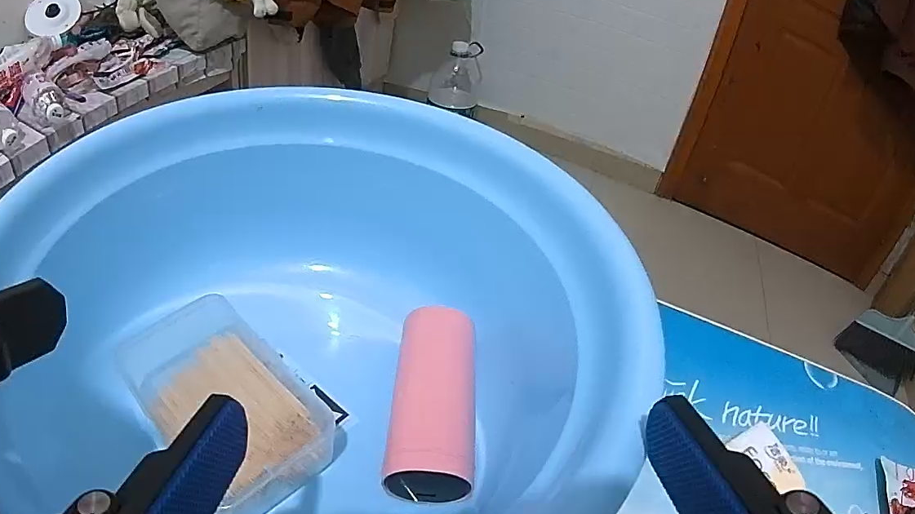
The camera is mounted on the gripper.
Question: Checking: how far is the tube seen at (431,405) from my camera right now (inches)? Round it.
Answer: 7 in.

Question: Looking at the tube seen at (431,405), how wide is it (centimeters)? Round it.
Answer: 3 cm.

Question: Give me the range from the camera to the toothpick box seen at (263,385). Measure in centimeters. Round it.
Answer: 20 cm.

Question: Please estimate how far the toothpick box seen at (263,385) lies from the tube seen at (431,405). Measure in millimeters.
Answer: 73 mm.

